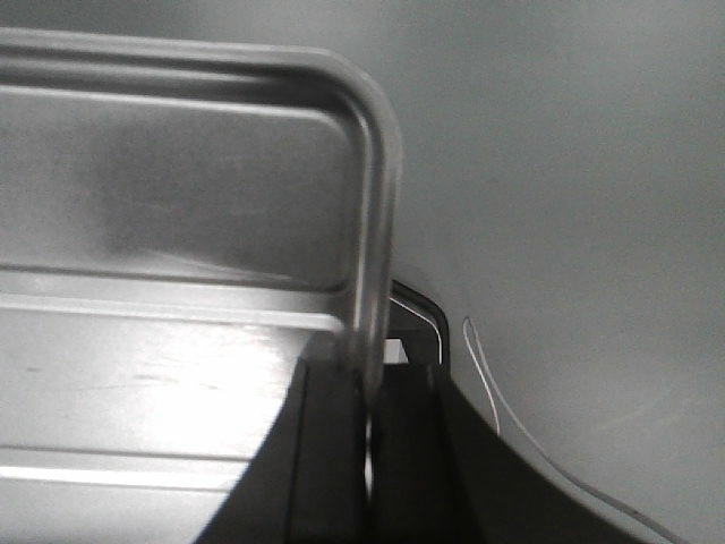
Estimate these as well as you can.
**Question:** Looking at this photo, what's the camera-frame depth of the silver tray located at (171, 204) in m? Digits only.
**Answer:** 0.13

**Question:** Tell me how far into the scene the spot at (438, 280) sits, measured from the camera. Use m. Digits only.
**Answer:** 1.06

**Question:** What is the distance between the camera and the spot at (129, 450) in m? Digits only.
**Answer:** 0.15

